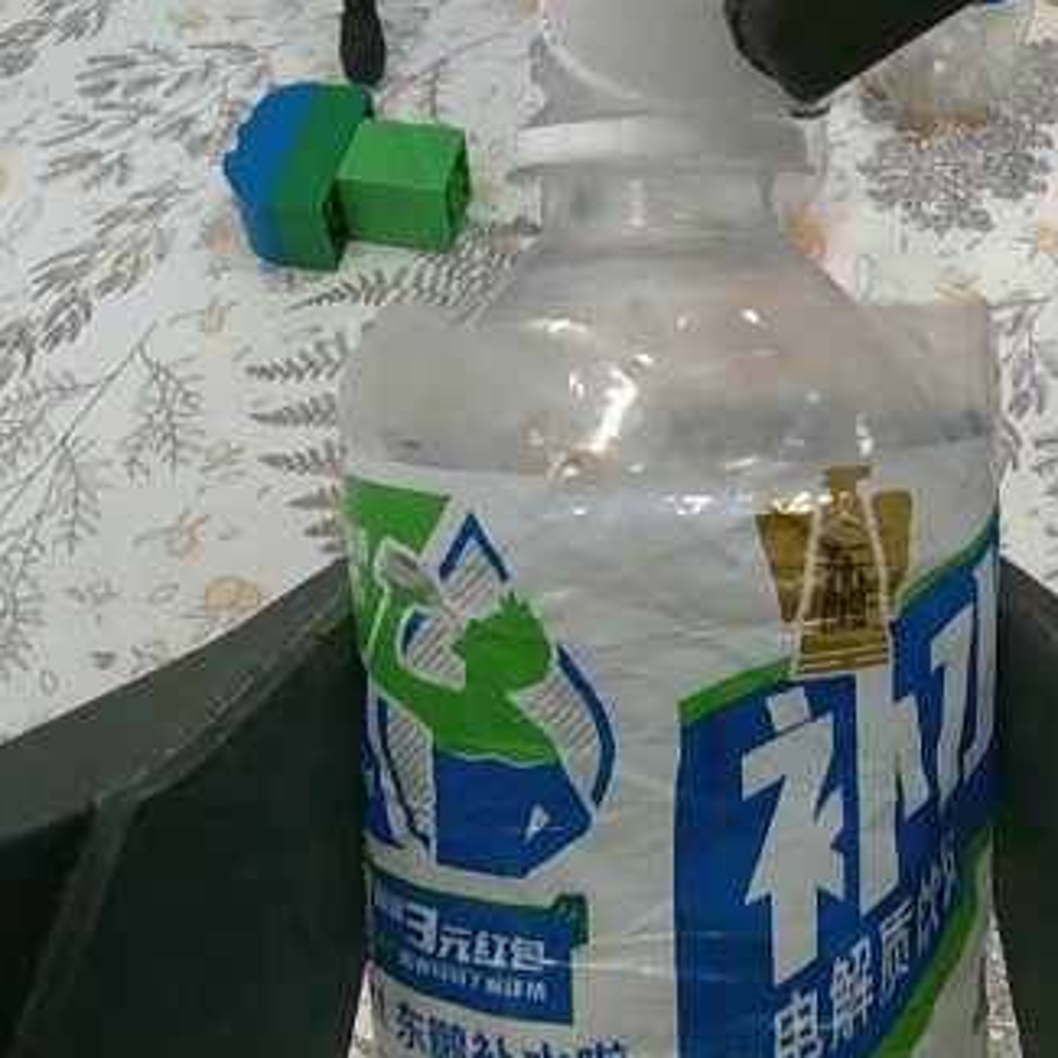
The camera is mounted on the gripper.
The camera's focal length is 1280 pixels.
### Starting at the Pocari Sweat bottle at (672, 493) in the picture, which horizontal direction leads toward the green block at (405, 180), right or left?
Left.

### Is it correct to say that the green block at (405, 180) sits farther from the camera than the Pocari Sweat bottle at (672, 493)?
Yes.

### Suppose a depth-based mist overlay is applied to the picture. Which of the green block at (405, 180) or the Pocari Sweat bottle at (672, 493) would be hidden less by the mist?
The Pocari Sweat bottle.

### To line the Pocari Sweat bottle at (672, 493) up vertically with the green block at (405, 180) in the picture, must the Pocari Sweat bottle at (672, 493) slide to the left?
Yes.

